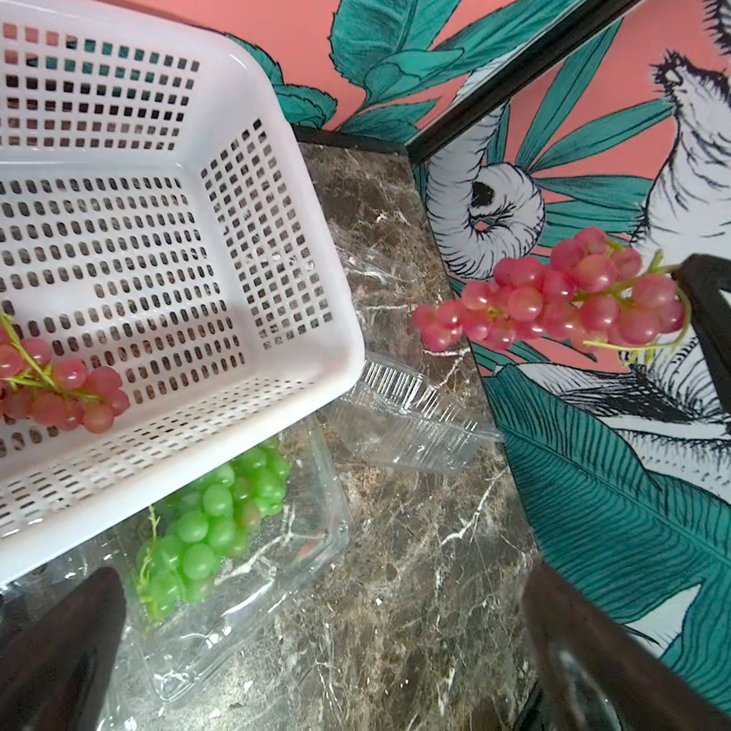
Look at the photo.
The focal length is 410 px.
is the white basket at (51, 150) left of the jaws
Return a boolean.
true
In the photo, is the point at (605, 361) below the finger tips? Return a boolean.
False.
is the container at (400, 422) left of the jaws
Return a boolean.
false
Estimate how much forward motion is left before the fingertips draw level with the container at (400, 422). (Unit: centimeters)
Along the gripper's pointing direction, the container at (400, 422) lies ahead of the fingertips by 34.4 centimeters.
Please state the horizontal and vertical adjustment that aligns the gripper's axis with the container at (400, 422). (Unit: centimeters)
The in-plane displacement from the gripper axis to the container at (400, 422) amounts to 9.8 centimeters right and 20.3 centimeters down.
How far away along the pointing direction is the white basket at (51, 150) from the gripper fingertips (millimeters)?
Looking down the gripper's axis, the fingertips are behind the white basket at (51, 150) by 272 millimeters.
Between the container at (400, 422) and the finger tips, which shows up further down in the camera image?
The finger tips are further down in the camera image.
